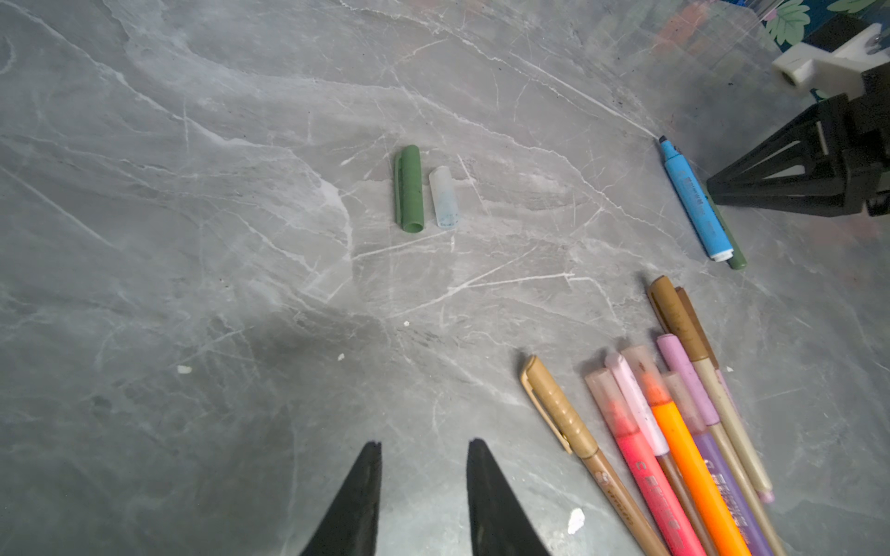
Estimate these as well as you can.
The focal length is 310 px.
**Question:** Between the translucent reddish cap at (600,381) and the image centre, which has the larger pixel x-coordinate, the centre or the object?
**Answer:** The object.

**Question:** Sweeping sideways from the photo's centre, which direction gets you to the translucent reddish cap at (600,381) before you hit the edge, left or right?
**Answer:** Right.

